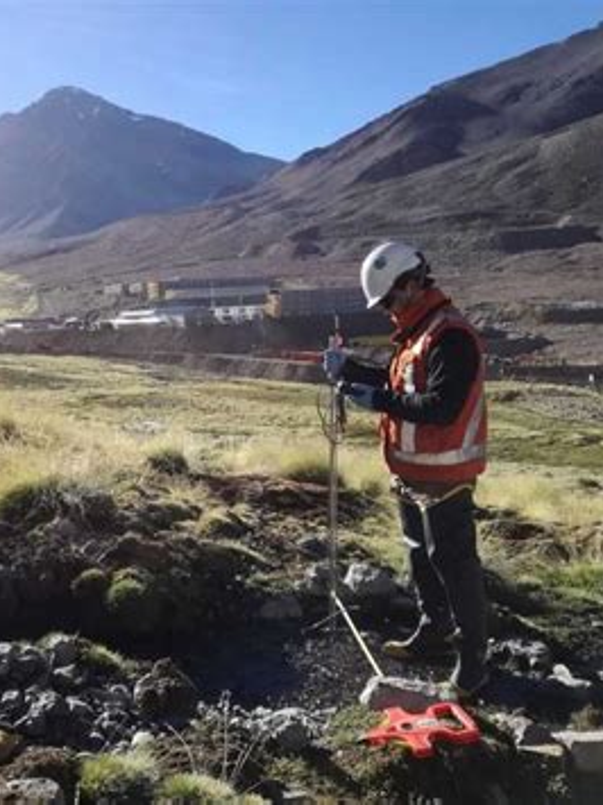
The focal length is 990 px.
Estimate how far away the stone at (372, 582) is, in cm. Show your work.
Edge pixels: (342, 579), (396, 583)
Physical size ≈ 39.1 cm
Apparent size = √((396 - 342)² + (583 - 579)²) = 54 px
Depth = focal length × physical size / apparent size = 990 × 39.1 / 54 = 716.8 cm
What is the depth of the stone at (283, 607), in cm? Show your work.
Edge pixels: (259, 608), (302, 608)
Physical size ≈ 30.0 cm
Apparent size = 302 - 259 = 43 px
Depth = focal length × physical size / apparent size = 990 × 30.0 / 43 = 690.7 cm
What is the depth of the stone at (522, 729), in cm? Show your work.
Edge pixels: (490, 714), (549, 744)
Physical size ≈ 33.4 cm
Apparent size = √((549 - 490)² + (744 - 714)²) = 66 px
Depth = focal length × physical size / apparent size = 990 × 33.4 / 66 = 501.0 cm
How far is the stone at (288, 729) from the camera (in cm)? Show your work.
Edge pixels: (267, 730), (315, 730)
Physical size ≈ 23.1 cm
Apparent size = 315 - 267 = 48 px
Depth = focal length × physical size / apparent size = 990 × 23.1 / 48 = 476.4 cm
